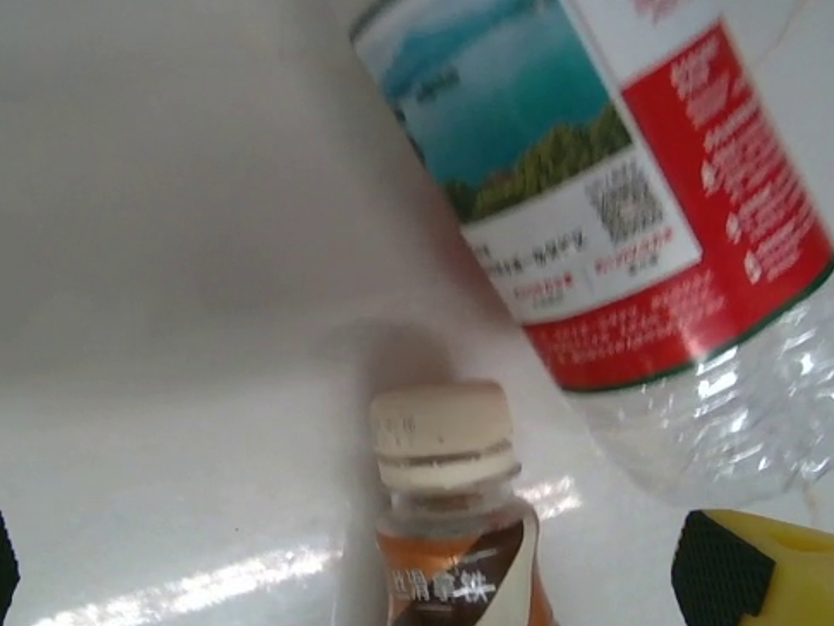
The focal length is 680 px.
If you guide a person sharing the camera's view toward the red-labelled bottle at pixel x=603, y=160 by clock directions, with 12 straight ahead, is it closer to 9 o'clock or 3 o'clock?
3 o'clock
Suppose the camera were aimed squarely at the brown bottle at pixel x=457, y=571. Which way, right or left, should it pan to center the red-labelled bottle at pixel x=603, y=160?
right
